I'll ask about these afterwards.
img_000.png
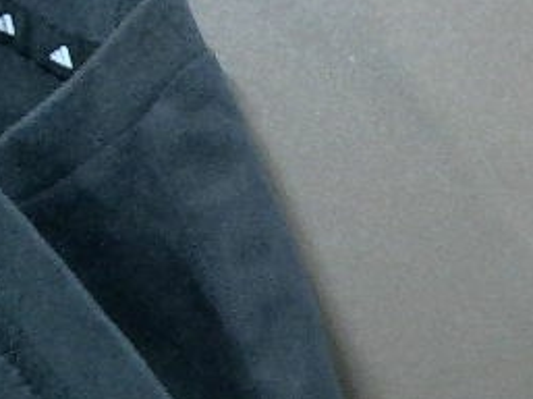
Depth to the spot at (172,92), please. 8.2 in.
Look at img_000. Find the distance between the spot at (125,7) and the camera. 8.4 in.
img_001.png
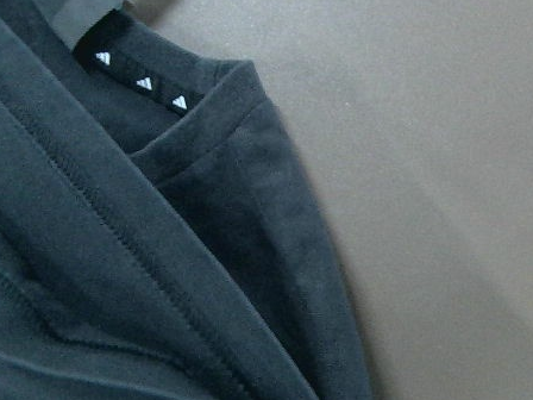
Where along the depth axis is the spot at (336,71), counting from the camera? 8.2 in.
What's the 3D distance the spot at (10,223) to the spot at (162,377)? 3.3 in.
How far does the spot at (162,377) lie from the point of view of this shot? 7.6 in.
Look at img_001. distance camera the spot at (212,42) 8.7 in.
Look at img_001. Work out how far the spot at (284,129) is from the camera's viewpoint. 8.3 in.
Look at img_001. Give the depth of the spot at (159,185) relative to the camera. 8.6 in.
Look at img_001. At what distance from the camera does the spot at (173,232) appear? 7.8 in.
